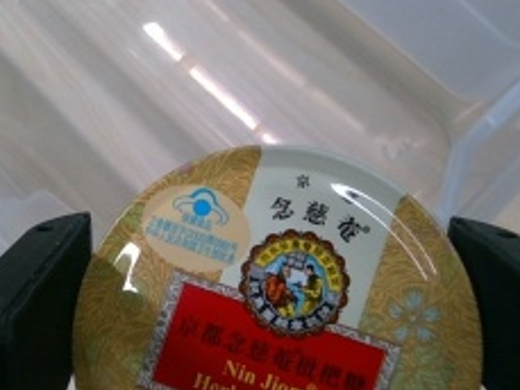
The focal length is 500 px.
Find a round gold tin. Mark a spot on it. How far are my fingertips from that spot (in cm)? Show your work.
Where the fingertips would meet: at (256, 234), depth ≈ 11.2 cm
Round gold tin: at (280, 318), depth ≈ 7.1 cm
Forward = object depth - fingertip depth = 7.1 - 11.2 = -4.1 cm
Right of the fingertips ≈ 0.0 cm
Down from the fingertips ≈ 1.0 cm
Distance = √(forward² + right² + down²) = √((-4.1)² + 0.0² + 1.0²) = 4.2 cm
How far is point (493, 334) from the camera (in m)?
0.080
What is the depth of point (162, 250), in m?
0.073
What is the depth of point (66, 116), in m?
0.258
